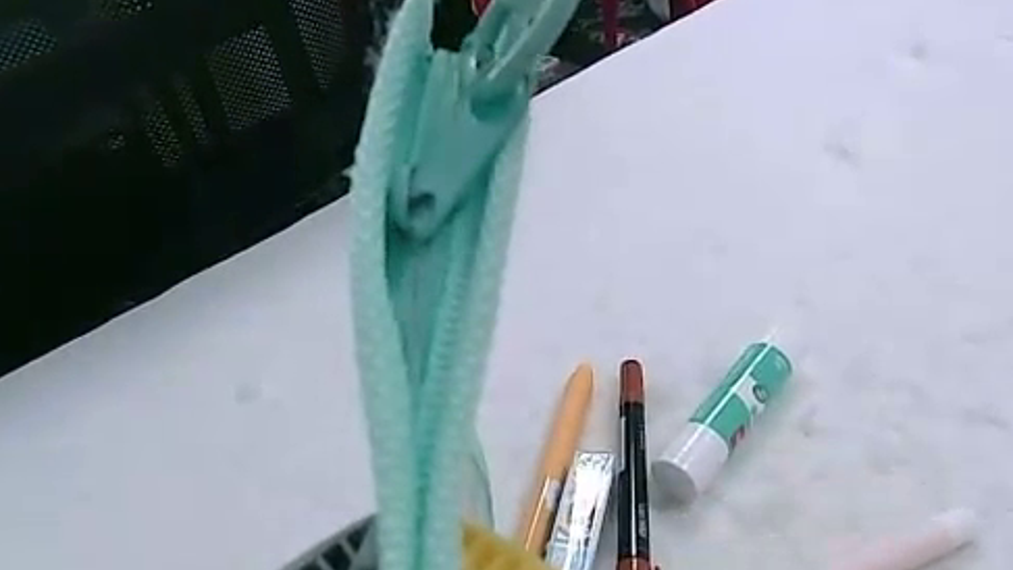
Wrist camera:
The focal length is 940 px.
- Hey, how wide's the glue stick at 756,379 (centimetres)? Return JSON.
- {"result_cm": 1.9}
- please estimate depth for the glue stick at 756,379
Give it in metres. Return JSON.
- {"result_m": 0.352}
